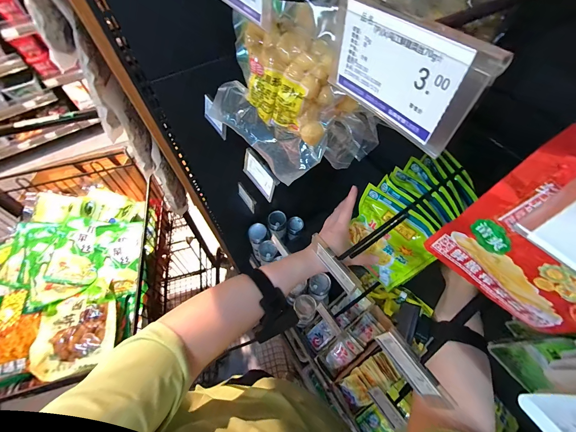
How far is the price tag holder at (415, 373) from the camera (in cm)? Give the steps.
Opposite edges: (387, 331), (448, 407)
True size ≈ 9.9 cm
Size in pixels = √((448 - 387)² + (407 - 331)²) = 97 px
Focal length ≈ 260 px
Depth = focal length × true size / size in pixels = 260 × 9.9 / 97 = 26.5 cm
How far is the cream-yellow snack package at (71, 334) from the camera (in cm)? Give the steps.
Opposite edges: (30, 346), (114, 346)
True size ≈ 18.2 cm
Size in pixels = 114 - 30 = 84 px
Depth = focal length × true size / size in pixels = 260 × 18.2 / 84 = 56.3 cm
